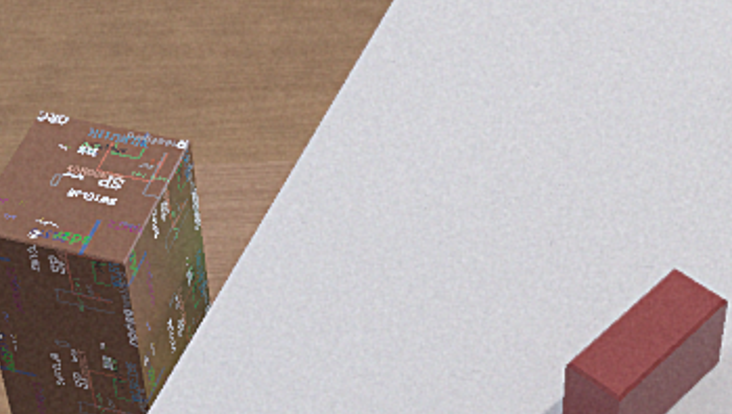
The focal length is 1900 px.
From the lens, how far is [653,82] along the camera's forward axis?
0.700m

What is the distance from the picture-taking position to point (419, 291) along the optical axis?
2.071 feet

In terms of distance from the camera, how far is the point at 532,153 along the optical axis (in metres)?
0.675

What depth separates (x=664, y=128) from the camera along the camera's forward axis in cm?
68.2

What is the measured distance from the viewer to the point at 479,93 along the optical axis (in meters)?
0.698

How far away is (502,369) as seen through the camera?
607 millimetres

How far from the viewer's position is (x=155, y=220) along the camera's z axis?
0.797m
